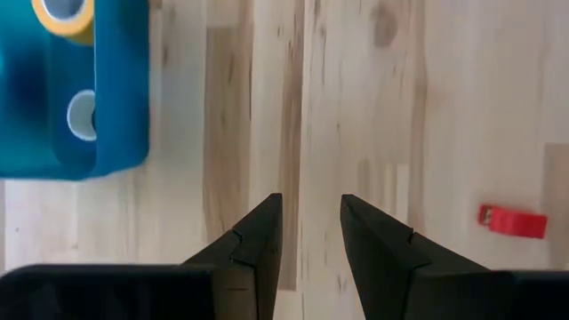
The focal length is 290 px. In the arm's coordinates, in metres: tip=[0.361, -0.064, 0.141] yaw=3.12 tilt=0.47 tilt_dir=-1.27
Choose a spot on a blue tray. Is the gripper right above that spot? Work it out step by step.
Blue tray: pixel (52, 68)
Going straight down, the gripper lands at: (325, 199)
Offset right in the image ≈ -0.267 m
Offset up in the image ≈ 0.130 m
Image right, in the arm's axes = (cos(yaw), sin(yaw)) = (cos(3.12), sin(3.12)) = (-1.000, 0.022)
Image up, in the arm's axes = (-sin(yaw), cos(yaw)) = (-0.022, -1.000)
Move = offset right × image right + offset up × image up = -0.267 × (-1.000, 0.022) + 0.130 × (-0.022, -1.000) = (0.264, -0.136) m
New position = tip + move = (0.361, -0.064) + (0.264, -0.136) = (0.625, -0.200) m
Distance to move = √(0.264² + (-0.136)²) = 0.297 m
Lined up (within 0.02 m)? 0.297 ≥ 0.02, so no
